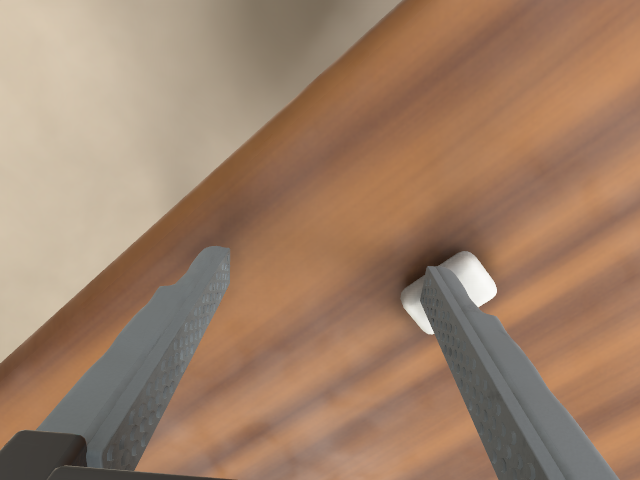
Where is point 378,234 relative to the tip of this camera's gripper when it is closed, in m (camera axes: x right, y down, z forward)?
(0.023, -0.017, 0.008)

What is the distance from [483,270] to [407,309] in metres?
0.036

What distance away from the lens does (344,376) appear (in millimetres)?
203

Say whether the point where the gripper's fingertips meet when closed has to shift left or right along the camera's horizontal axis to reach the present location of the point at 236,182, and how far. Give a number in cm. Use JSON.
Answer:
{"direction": "left", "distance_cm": 3.9}

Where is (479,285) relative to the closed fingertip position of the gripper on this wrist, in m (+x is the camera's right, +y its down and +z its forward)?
(0.064, 0.005, 0.001)

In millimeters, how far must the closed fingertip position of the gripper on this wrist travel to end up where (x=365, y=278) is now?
24

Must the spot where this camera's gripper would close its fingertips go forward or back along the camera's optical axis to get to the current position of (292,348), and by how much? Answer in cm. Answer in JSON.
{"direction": "forward", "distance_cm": 3.0}

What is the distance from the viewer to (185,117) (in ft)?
2.861

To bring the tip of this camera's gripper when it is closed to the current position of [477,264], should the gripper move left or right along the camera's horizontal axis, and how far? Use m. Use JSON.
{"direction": "right", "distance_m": 0.063}

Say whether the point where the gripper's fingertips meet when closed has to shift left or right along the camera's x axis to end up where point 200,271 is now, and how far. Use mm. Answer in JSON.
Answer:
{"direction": "left", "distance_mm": 45}

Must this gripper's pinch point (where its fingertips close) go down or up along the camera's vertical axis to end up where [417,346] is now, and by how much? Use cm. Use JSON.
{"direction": "down", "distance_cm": 3.8}

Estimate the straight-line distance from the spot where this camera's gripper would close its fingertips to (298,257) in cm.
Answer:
1.9

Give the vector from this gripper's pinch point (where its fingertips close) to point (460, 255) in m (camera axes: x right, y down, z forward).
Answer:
(0.057, -0.008, 0.004)

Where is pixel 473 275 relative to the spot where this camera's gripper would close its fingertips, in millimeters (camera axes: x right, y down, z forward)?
(61, 0, -1)

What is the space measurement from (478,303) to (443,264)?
2.2 centimetres

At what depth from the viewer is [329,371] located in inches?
7.95

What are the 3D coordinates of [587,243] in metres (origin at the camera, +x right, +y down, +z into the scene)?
(0.118, 0.002, 0.176)

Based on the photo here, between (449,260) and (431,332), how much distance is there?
33 mm

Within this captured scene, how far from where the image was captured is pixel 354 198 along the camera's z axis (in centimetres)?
17.0

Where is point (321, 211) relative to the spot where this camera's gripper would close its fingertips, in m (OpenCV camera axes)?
(-0.002, -0.027, 0.005)
